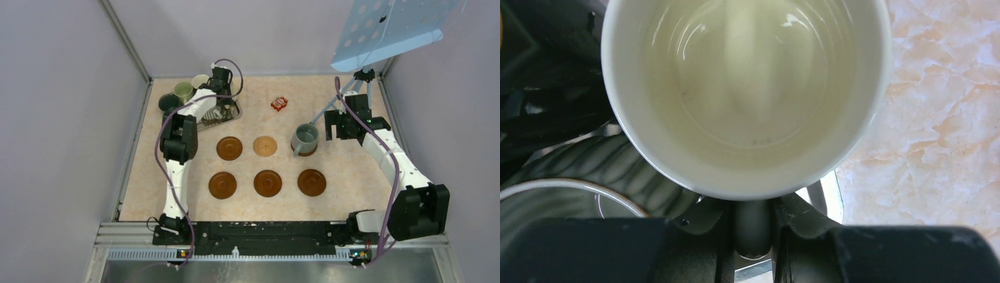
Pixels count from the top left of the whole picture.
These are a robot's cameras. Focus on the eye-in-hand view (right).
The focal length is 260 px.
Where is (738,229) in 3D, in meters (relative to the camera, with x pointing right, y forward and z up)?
(-0.006, 0.104, -0.036)

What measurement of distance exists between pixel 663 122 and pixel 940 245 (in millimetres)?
96

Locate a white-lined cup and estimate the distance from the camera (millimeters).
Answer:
[747, 89], 129 millimeters

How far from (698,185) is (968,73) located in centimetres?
20.7

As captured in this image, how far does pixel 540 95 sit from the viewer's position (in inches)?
3.30

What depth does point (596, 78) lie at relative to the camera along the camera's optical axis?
4.24 inches

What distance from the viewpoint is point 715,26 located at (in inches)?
4.85

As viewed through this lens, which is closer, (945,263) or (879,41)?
(945,263)

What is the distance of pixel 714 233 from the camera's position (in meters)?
0.064

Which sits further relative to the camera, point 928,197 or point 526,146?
point 928,197

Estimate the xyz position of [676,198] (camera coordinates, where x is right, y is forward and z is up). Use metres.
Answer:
(-0.036, 0.119, -0.027)

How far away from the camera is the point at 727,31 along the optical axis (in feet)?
0.410

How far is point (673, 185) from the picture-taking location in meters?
0.123

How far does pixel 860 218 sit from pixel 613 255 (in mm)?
197

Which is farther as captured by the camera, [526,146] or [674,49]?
[674,49]

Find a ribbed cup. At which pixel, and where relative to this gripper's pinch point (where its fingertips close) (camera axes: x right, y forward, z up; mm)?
[570,194], offset (-117, 11, -15)

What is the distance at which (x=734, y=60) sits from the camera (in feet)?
0.418

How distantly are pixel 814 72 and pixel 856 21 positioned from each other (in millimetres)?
30

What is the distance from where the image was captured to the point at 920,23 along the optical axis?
17.3 cm
